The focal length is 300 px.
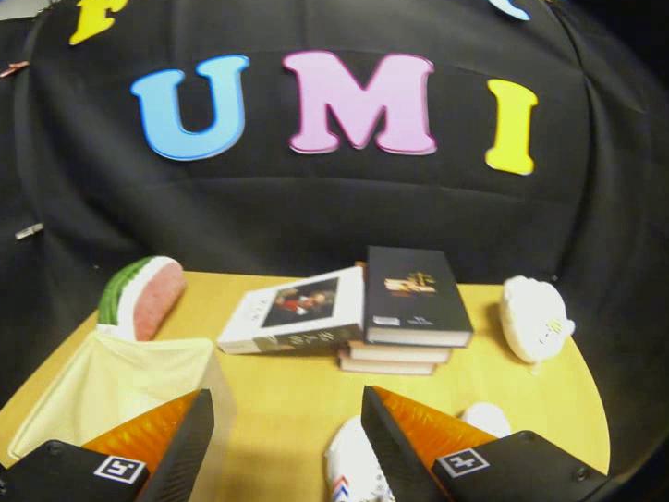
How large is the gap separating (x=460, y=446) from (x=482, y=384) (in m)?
0.451

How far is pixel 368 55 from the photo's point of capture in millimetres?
608

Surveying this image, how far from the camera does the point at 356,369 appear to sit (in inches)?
18.81

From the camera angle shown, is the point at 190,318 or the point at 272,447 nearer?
the point at 272,447

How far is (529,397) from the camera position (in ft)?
1.268

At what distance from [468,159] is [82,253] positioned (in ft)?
4.213

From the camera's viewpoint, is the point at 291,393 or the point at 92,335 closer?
the point at 92,335

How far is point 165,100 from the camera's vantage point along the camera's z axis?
0.627 m

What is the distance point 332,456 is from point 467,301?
50.9 centimetres

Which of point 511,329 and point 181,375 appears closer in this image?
point 181,375

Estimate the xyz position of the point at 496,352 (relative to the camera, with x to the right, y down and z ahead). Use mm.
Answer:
(326, 216, 502)

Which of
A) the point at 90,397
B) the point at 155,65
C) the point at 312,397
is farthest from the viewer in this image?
the point at 155,65

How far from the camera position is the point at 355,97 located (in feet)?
2.177

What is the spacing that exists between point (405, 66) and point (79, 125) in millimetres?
957

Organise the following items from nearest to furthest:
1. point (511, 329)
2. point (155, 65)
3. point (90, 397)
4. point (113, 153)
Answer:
1. point (90, 397)
2. point (511, 329)
3. point (155, 65)
4. point (113, 153)

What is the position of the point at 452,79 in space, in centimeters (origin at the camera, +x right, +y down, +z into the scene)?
(33.2, -52.1, 63.6)

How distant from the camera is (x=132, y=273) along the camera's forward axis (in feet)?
1.827

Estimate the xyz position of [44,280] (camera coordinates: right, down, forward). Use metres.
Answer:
(-1.011, 0.098, 0.700)

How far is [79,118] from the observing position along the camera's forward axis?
0.595m

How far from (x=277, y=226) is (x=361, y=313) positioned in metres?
0.454

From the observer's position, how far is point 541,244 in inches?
34.17

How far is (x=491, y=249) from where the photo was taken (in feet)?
2.862

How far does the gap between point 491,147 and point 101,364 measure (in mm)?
1021
